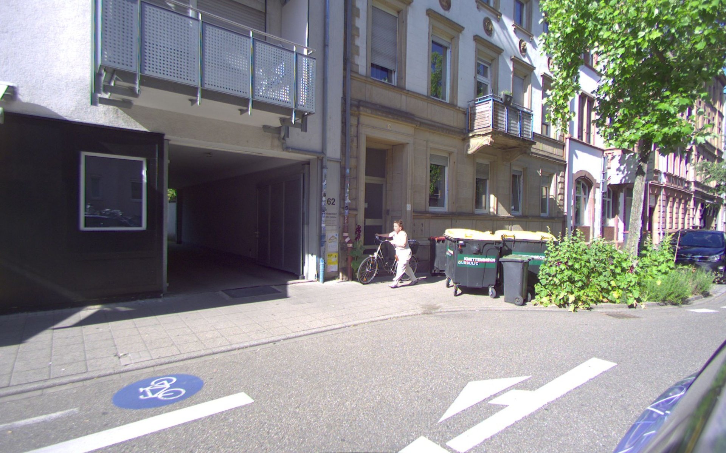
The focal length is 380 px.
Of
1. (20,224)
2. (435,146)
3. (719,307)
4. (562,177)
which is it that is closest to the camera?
(20,224)

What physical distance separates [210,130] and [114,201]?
2027 millimetres

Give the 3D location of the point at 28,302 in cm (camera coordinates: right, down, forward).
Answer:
(-483, 114, 550)

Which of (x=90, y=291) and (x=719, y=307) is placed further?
(x=719, y=307)

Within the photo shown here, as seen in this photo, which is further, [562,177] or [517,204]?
[562,177]

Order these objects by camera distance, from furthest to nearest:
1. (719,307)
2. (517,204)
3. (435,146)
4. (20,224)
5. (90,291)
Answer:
(517,204), (435,146), (719,307), (90,291), (20,224)

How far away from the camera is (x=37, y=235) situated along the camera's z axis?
18.1 feet

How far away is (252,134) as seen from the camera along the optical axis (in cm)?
758

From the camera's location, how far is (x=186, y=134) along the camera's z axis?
6.83m

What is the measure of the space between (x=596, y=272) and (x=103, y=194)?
29.6 ft

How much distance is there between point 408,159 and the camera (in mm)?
10276

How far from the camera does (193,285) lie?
25.0 feet

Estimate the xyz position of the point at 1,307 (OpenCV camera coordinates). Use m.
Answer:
(-5.08, 1.17, 5.35)

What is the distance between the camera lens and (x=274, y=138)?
7908 millimetres

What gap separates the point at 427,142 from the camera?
10813 millimetres

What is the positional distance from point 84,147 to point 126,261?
1839mm

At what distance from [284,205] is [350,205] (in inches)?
70.5

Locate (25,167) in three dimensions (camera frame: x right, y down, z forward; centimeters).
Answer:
(-481, -77, 544)

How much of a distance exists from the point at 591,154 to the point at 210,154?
56.4 ft

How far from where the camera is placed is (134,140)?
629cm

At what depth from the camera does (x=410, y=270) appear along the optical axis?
28.8ft

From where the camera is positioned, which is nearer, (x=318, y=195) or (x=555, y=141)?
(x=318, y=195)

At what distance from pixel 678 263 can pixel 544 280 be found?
4.46 m
